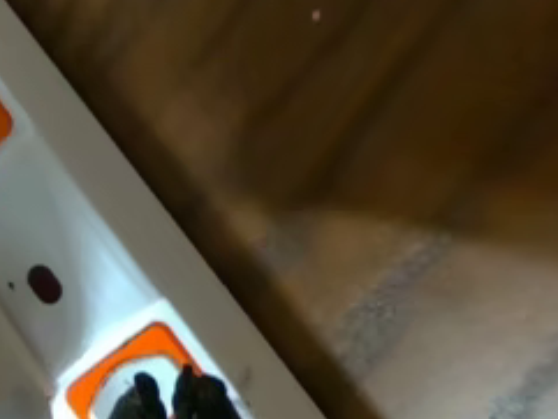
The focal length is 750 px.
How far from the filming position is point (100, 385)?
119mm

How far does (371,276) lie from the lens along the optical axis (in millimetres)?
124

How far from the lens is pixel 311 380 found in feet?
0.435

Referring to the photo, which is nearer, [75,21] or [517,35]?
[517,35]

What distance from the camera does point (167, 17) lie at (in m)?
0.123

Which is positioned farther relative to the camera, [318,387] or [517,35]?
[318,387]

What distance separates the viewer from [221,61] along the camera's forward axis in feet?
0.401

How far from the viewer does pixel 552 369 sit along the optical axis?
0.389 feet

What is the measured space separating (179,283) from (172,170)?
2.1 centimetres

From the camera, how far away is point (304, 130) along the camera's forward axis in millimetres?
121

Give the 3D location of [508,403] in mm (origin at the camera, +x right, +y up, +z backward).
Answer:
(34, -29, -122)

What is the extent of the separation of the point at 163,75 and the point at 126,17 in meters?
0.012

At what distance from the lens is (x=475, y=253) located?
4.63 inches

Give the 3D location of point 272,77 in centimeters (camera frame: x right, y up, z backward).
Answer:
(-0.1, 2.1, -12.0)

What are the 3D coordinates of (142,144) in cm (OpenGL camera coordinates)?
(-2.4, 1.2, -13.1)

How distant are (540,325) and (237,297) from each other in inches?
1.86

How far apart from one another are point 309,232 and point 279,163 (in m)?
0.012

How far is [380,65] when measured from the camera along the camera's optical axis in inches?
4.50

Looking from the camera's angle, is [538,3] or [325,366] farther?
[325,366]

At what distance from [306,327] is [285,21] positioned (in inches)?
2.00

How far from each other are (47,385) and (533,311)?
0.072 metres
